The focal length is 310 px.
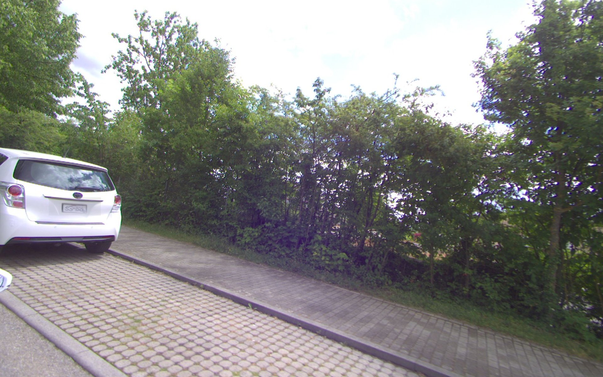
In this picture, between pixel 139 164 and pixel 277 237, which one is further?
pixel 139 164

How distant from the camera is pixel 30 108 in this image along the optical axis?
9449 mm

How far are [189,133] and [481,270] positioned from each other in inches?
322

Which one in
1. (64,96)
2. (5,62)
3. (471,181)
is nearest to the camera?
(471,181)

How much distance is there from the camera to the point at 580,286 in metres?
5.54

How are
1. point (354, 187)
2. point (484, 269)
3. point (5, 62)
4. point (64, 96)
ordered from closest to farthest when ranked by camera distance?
point (484, 269), point (354, 187), point (5, 62), point (64, 96)

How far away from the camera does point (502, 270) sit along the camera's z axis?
584cm

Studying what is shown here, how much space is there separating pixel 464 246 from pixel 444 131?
2.27m

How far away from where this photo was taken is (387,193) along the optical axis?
6.84 m

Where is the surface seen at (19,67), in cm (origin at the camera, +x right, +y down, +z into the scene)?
(-792, -348, 867)

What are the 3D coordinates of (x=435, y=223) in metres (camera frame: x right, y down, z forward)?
(2.50, 0.47, 5.83)

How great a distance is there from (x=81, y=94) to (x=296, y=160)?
9879 millimetres

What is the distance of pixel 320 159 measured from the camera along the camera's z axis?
29.1 ft

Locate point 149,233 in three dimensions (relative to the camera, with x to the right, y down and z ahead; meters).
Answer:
(-4.16, 0.96, 8.39)

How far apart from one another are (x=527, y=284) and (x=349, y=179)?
12.7ft

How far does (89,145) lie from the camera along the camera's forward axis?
1201cm

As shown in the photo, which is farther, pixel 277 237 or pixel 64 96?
pixel 64 96

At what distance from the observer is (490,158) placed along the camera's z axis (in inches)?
242

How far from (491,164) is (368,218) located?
2622mm

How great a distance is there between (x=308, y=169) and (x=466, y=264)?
382 centimetres

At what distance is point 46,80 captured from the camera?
9412 millimetres

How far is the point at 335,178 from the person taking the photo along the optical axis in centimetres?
722

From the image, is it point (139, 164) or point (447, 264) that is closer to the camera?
point (447, 264)
